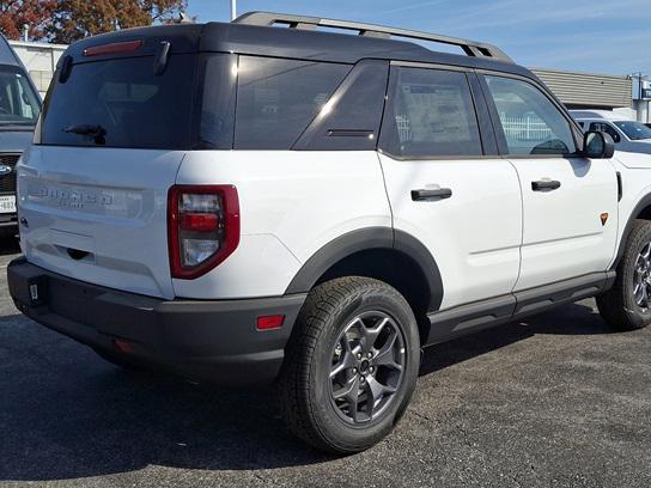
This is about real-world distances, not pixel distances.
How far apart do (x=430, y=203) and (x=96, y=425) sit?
80.5 inches

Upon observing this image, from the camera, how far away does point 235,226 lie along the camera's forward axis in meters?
2.83

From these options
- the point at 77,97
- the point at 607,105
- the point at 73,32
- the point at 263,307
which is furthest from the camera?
the point at 607,105

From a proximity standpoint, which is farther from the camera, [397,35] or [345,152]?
[397,35]

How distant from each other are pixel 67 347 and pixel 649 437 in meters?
3.66

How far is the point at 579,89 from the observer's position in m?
43.0

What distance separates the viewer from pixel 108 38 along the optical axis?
11.5 feet

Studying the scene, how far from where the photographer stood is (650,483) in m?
3.04

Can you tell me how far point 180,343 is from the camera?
9.43 feet

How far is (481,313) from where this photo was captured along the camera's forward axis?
12.9 ft

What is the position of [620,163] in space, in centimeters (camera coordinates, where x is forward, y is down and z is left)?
(498, -57, -207)

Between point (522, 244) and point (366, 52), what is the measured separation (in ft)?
4.84

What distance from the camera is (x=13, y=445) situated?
3.46 m

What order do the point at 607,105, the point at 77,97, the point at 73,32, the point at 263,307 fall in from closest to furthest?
the point at 263,307
the point at 77,97
the point at 73,32
the point at 607,105

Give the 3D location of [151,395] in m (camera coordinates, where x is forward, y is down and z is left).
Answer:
(4.10, 0.86, 0.99)

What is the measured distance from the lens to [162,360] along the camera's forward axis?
9.72 feet

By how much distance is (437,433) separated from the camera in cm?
355

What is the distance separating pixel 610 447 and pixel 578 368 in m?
1.17

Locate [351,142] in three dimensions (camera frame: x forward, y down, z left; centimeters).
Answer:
(333, -47, -12)

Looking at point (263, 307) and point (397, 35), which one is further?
point (397, 35)

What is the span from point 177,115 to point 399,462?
1829 millimetres

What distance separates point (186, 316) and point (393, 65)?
1.69 metres

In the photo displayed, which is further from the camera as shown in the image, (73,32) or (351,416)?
(73,32)
